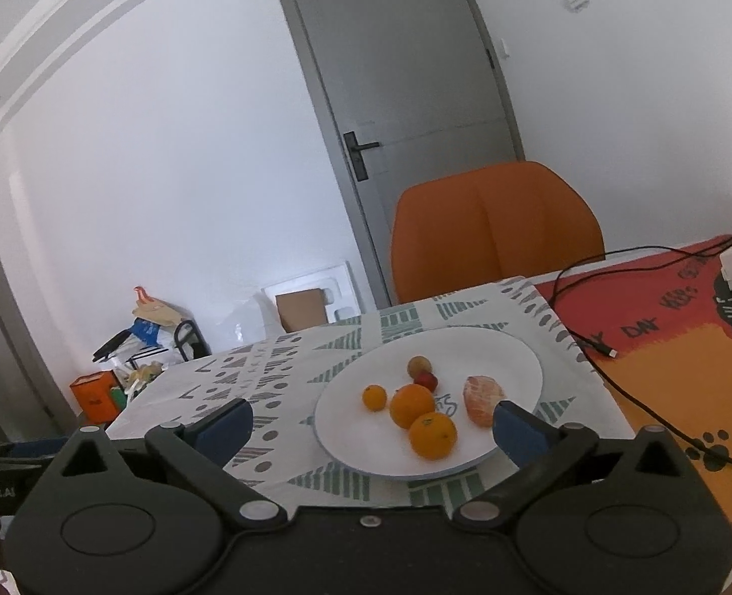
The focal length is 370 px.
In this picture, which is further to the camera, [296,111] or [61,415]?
[61,415]

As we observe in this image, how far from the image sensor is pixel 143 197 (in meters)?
1.77

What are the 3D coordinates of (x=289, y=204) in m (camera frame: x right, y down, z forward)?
(-0.371, -0.452, 1.758)

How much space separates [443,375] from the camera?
379mm

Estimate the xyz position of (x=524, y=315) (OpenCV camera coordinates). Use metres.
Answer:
(0.199, 0.021, 0.443)

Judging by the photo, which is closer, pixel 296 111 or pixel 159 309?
pixel 296 111

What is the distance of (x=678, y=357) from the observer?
0.918 ft

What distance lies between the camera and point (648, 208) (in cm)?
79.0

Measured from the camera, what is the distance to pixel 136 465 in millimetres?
73

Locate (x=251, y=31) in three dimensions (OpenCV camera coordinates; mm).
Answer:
(-563, -1314, 1456)

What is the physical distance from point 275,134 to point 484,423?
1.70 meters

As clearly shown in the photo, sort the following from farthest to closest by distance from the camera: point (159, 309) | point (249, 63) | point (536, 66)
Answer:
1. point (159, 309)
2. point (249, 63)
3. point (536, 66)

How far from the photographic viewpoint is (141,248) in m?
1.87

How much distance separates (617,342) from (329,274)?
1572 millimetres

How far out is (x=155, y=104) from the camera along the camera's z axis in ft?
5.22

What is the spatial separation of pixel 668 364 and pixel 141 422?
2.276 feet

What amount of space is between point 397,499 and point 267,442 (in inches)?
6.74

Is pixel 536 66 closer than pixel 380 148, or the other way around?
pixel 536 66

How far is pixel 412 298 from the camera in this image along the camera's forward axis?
764 millimetres

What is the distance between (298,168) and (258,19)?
0.84 metres

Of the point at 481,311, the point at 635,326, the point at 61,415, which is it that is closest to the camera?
the point at 635,326

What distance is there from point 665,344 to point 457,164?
149.9cm

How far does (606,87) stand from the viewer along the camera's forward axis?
774mm
